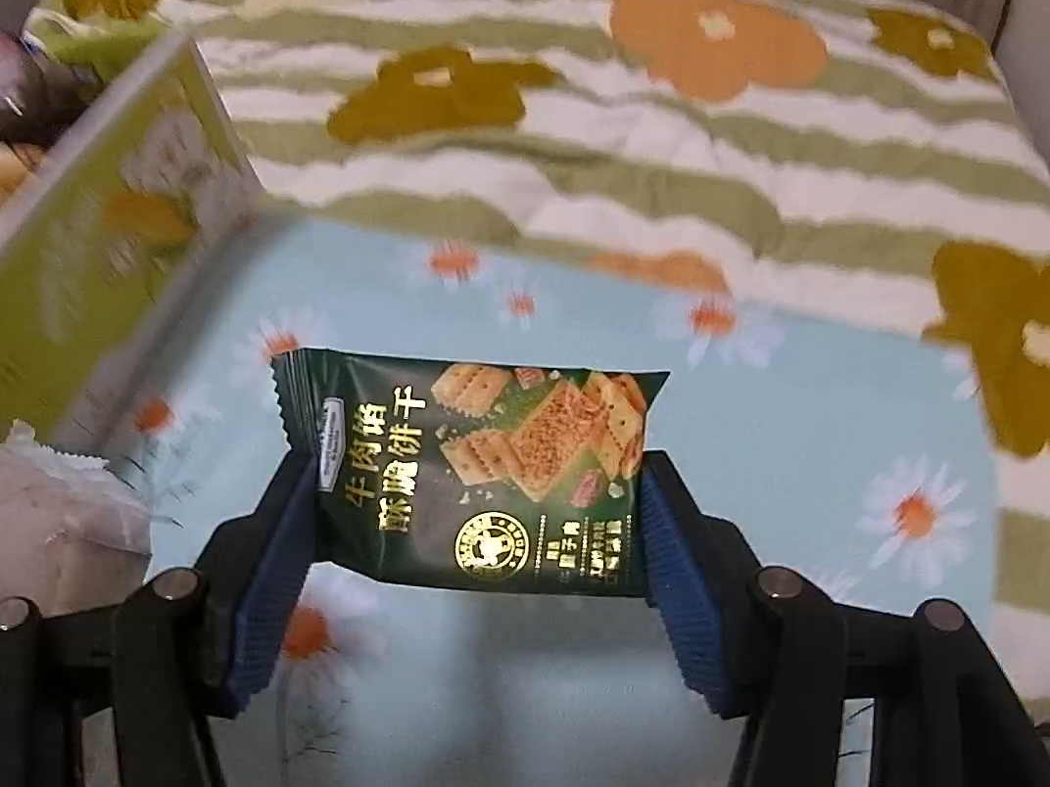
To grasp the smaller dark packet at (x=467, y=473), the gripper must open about 6 cm.
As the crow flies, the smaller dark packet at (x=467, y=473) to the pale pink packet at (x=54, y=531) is 9 cm.
